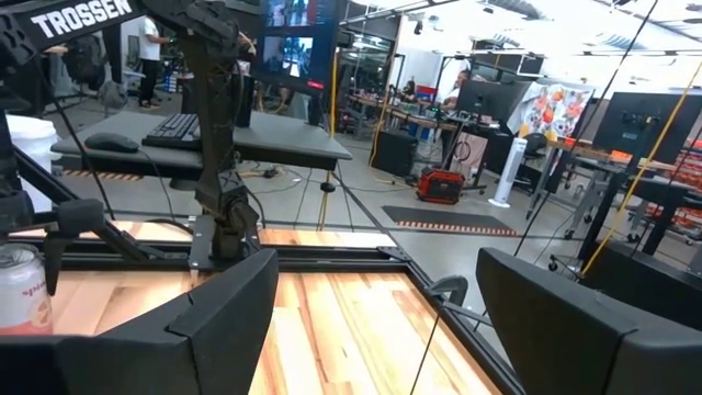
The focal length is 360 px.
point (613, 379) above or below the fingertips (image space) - below
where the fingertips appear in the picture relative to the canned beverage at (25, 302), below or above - above
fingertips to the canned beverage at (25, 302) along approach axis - 8 inches
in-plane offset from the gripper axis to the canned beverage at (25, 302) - left 13 inches, down 7 inches
